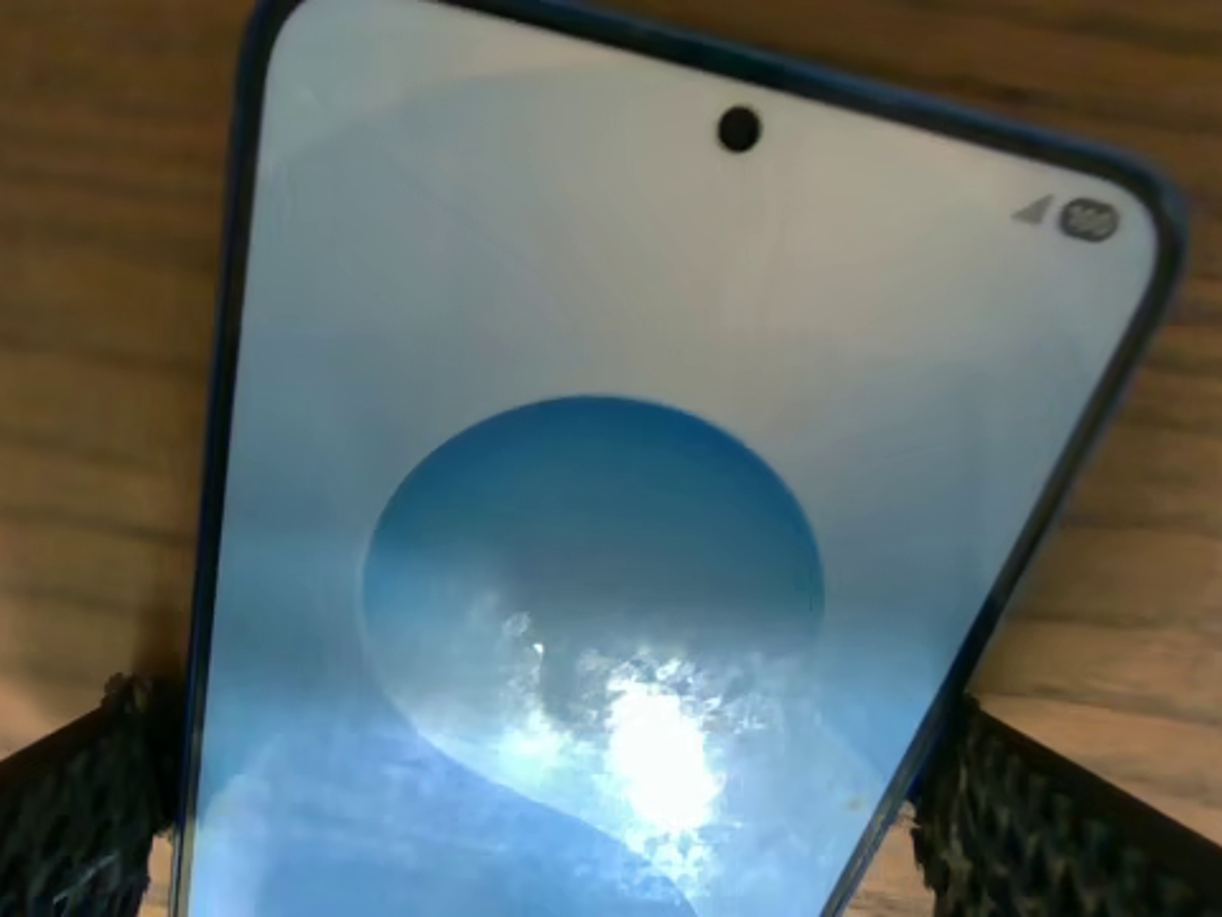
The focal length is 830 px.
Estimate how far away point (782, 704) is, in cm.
8.5
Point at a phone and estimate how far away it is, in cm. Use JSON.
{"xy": [688, 314], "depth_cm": 7.1}
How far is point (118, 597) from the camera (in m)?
0.089
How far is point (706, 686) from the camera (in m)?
0.084
